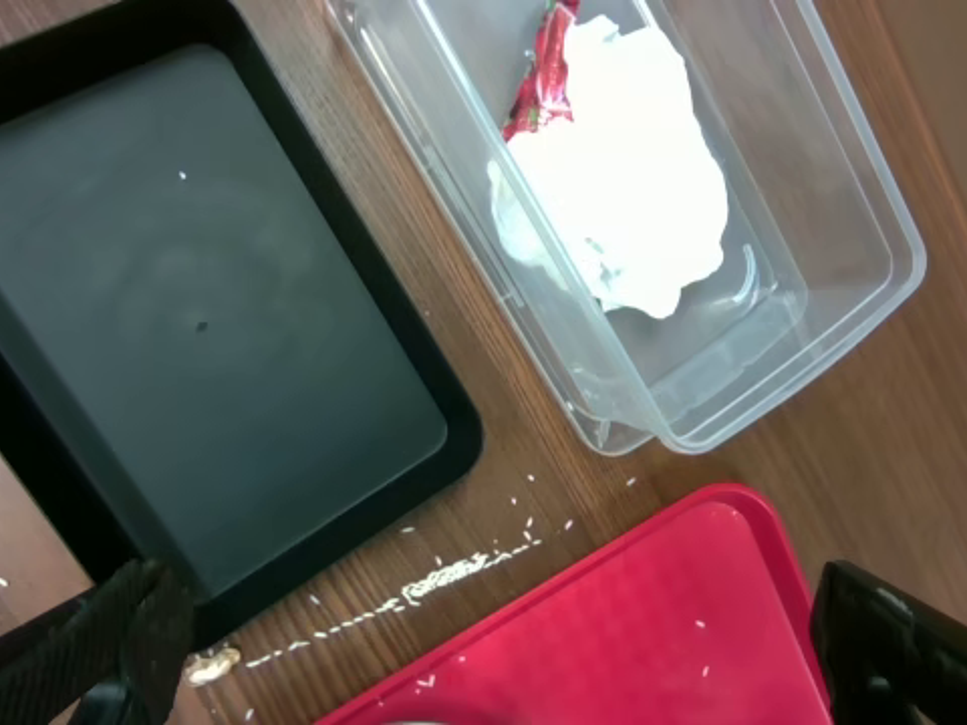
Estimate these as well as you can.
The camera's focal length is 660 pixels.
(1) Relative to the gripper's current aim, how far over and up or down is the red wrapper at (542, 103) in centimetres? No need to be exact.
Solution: 2cm to the right, 4cm up
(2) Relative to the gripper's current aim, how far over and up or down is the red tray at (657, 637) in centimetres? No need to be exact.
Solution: 10cm to the right, 26cm down
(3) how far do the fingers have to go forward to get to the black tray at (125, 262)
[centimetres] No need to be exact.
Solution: approx. 24cm
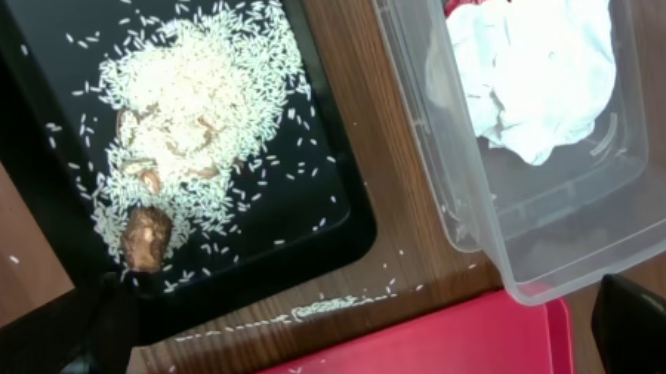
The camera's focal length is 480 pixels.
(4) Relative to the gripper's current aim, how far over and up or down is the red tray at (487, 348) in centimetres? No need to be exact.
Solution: 11cm to the right, 29cm down
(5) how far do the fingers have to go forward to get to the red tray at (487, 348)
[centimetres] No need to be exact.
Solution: approx. 22cm
